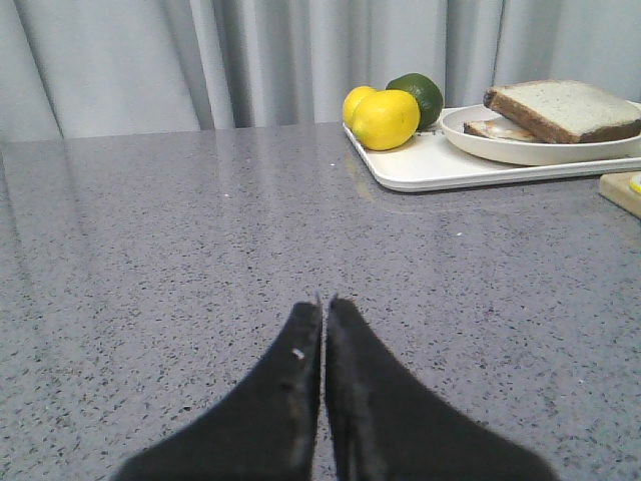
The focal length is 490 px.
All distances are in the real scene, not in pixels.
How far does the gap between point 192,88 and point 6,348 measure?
0.50m

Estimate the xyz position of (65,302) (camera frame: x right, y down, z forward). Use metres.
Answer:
(-0.152, 0.050, 0.295)

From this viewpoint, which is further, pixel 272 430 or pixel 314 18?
pixel 314 18

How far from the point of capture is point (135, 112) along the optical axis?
0.68 meters

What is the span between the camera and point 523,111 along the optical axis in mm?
461

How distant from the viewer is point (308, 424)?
0.07 m

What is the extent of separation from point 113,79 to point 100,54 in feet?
0.11

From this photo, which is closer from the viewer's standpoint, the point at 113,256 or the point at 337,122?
the point at 113,256

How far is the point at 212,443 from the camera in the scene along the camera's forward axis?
62mm

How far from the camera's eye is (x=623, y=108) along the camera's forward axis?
49.0 centimetres

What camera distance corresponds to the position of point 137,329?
0.27m

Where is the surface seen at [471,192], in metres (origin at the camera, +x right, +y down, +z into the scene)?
(0.127, -0.021, 0.417)

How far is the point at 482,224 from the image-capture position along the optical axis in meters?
0.35

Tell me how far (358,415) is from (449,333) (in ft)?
0.59

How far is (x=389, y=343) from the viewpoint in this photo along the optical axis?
0.779ft

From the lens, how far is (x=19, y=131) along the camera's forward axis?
67.0 cm

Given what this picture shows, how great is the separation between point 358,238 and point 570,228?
0.15 m

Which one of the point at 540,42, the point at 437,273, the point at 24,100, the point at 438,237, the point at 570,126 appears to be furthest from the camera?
the point at 540,42

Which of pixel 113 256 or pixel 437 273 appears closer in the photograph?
pixel 437 273

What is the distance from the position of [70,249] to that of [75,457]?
20.5 centimetres

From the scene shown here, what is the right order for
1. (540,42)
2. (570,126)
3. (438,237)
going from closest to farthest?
(438,237)
(570,126)
(540,42)

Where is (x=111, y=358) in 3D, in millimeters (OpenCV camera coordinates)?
(-103, 69, 244)

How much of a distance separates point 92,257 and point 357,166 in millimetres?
262
